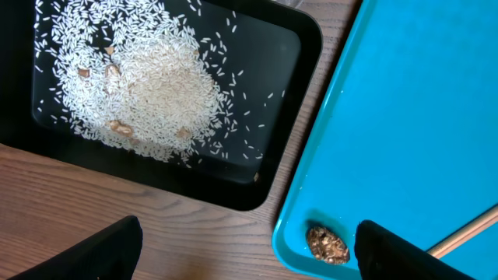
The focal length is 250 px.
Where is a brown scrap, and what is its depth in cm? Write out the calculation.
Position in the image: (329, 249)
Opposite edges: (309, 229), (342, 263)
Span in the image = √((342 − 309)² + (263 − 229)²) = 47 px
Physical span ≈ 5.5 cm
Depth = focal length × physical span / span in the image = 250 × 5.5 / 47 = 29.3 cm
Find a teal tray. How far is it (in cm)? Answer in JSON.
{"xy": [398, 166], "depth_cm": 27.2}
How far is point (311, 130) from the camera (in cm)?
25.0
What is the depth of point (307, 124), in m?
0.26
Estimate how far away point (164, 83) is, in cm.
24.2
